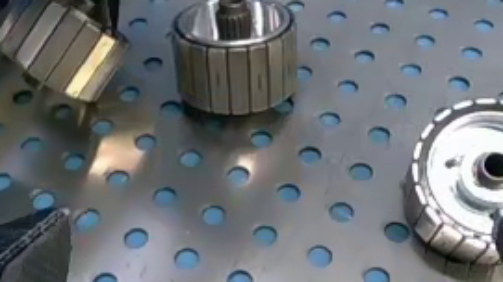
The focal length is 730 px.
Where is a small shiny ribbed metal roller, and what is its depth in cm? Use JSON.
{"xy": [232, 41], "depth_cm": 20.3}
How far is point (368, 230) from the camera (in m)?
0.194
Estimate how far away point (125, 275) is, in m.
0.189
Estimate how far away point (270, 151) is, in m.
0.214
